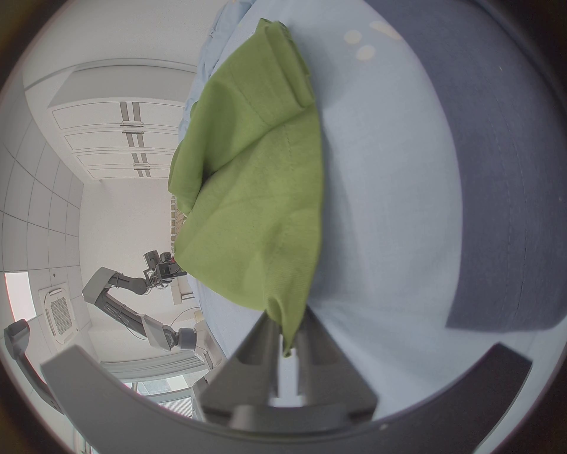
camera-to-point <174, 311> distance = 2442 millimetres
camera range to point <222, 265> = 150 millimetres
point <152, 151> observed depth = 1341 millimetres
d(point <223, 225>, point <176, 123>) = 1681 millimetres
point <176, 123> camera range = 1100 millimetres
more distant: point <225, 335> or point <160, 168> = point <160, 168>
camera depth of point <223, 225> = 138 millimetres
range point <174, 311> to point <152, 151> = 2895 millimetres
